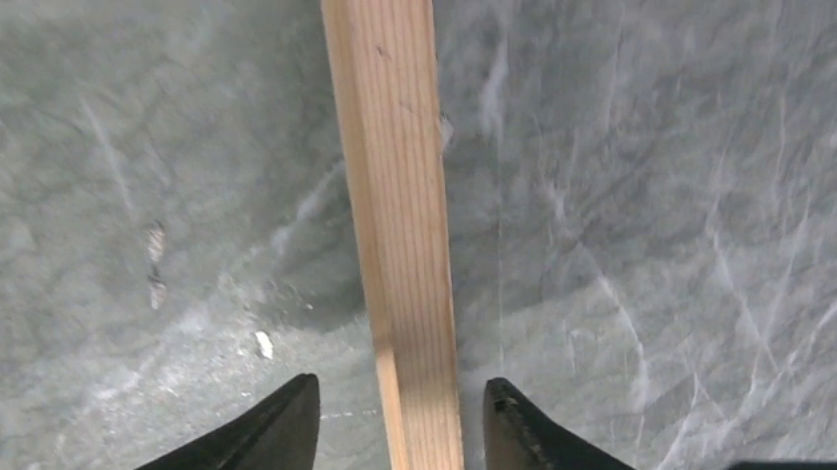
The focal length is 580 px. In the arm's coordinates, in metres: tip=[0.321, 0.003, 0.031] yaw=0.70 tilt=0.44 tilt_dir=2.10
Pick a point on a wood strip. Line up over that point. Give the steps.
Wood strip: at (379, 29)
Going straight down, the gripper lands at: (400, 379)
Error right in the picture ~ -0.003 m
Error up in the picture ~ 0.083 m
Picture right, in the arm's axes = (cos(yaw), sin(yaw)) = (cos(0.70), sin(0.70)) = (0.765, 0.644)
Picture up, in the arm's axes = (-sin(yaw), cos(yaw)) = (-0.644, 0.765)
Move = error right * picture right + error up * picture up = -0.003 * (0.765, 0.644) + 0.083 * (-0.644, 0.765) = (-0.056, 0.062) m
Goal = tip + move = (0.321, 0.003) + (-0.056, 0.062) = (0.265, 0.065) m
Distance to move = sqrt((-0.056)**2 + 0.062**2) = 0.084 m
Lined up to begin with (within 0.02 m)? 0.084 >= 0.02, so no
